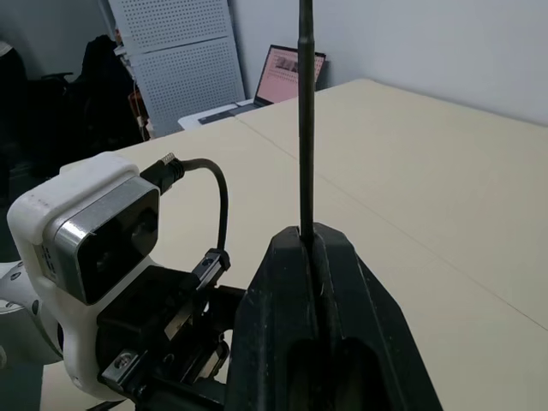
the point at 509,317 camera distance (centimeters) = 27.7
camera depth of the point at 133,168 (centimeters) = 13.4
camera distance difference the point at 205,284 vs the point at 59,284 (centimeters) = 3.7
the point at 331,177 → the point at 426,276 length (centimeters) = 20.9
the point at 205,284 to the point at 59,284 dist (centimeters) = 6.1
